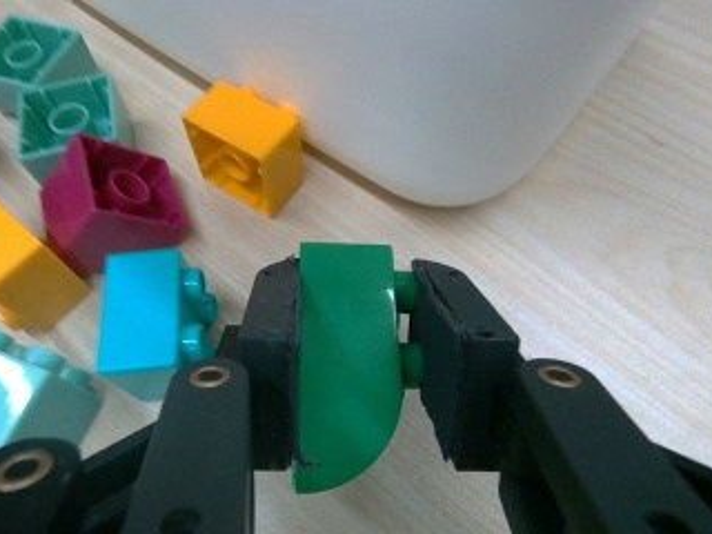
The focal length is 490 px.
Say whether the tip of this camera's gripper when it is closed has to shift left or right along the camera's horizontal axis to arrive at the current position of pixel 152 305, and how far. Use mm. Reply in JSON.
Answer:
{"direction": "left", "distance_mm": 49}

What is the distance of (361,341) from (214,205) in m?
0.094

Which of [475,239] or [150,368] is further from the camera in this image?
[475,239]

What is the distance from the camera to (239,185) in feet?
0.544

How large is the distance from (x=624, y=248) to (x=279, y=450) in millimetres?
139

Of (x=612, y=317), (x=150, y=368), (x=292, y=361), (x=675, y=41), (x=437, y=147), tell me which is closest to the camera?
(x=292, y=361)

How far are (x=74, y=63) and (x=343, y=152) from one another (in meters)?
0.111

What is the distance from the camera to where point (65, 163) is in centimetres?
14.0

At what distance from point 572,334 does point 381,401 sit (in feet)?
0.278

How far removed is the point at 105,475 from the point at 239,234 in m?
0.109

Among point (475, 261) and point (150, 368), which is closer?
point (150, 368)

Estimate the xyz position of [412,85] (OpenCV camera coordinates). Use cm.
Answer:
(1.3, -4.3, 11.6)

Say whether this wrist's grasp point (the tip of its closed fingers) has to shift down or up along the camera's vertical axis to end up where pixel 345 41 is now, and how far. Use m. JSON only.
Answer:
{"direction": "up", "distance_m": 0.061}

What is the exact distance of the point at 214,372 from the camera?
0.070 metres

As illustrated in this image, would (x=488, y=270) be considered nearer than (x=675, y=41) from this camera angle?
Yes

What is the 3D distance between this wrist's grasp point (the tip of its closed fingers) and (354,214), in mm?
59

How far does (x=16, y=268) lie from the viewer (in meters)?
0.119

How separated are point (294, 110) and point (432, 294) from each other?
89mm

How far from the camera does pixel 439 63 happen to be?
0.351 ft

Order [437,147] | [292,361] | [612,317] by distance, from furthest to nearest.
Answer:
[612,317] > [437,147] > [292,361]

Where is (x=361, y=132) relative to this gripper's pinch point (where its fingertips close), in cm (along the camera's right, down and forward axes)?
(0.2, -4.5, 2.8)

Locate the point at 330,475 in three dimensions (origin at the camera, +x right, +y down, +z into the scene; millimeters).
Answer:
(-5, 38, 89)

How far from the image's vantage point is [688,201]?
6.97 inches

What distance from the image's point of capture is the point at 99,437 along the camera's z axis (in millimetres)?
129

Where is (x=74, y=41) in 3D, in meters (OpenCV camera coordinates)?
(-0.104, -0.083, 0.169)

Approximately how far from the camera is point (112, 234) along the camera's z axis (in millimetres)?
137

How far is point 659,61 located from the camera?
0.210 meters
